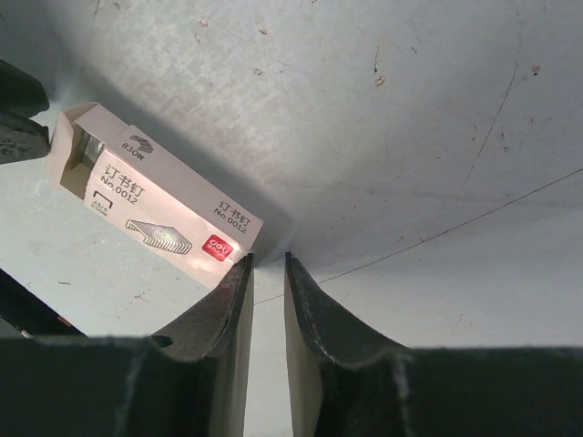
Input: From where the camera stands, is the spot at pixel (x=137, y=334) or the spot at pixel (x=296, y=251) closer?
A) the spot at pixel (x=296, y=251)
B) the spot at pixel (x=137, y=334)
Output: A) the spot at pixel (x=296, y=251)
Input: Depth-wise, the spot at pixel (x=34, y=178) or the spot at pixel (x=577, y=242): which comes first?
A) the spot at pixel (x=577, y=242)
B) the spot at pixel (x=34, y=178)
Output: A) the spot at pixel (x=577, y=242)
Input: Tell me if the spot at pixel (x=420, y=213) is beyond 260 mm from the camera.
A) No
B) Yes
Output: A) No
